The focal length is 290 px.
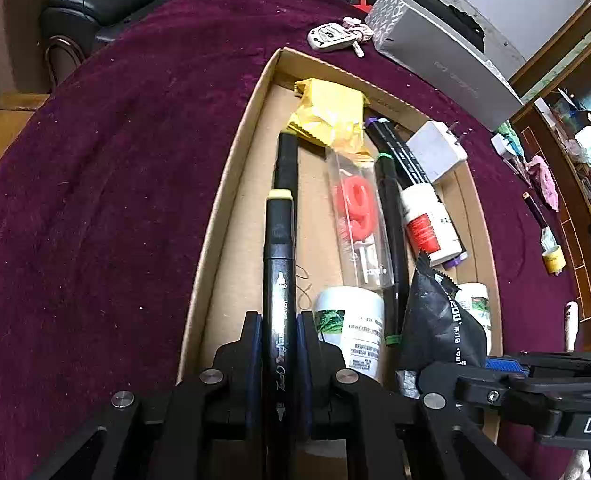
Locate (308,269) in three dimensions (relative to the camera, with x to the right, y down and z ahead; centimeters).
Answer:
(0.8, 1.7, 16.3)

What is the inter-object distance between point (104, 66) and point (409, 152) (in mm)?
265

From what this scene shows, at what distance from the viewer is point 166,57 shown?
186mm

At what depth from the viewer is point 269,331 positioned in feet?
0.36

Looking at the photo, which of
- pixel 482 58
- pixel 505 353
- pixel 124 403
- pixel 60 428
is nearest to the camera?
pixel 124 403

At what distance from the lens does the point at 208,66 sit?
0.665 ft

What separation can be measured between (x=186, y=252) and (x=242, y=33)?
0.815 feet

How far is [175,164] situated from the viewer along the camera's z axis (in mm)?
157

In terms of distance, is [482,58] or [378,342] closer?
[378,342]

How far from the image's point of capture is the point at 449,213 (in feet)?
0.82

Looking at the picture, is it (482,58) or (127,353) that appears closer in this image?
(127,353)

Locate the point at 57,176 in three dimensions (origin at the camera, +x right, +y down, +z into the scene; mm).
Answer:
(-131, -37, 118)

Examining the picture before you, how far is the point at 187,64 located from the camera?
0.19 m

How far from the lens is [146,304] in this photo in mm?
123

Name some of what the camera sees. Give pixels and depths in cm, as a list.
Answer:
- key fob [329,37]: 29.6 cm
- shallow cardboard box [227,175]: 13.0 cm
- black marker [277,287]: 12.2 cm
- grey box [439,56]: 34.3 cm
- yellow packet [329,114]: 19.5 cm

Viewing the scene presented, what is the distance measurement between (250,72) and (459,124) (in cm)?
34.1

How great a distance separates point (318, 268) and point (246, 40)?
0.800ft

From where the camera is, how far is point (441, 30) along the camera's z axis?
0.990ft
